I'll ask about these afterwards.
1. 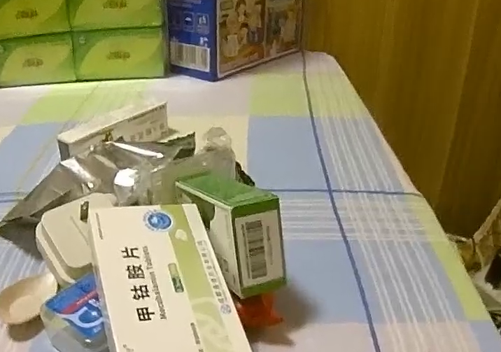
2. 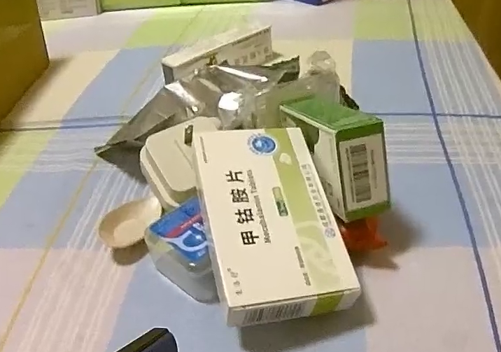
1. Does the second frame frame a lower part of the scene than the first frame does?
yes
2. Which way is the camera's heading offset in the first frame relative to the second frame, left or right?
right
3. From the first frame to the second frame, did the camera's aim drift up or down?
down
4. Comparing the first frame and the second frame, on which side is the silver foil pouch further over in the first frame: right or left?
left
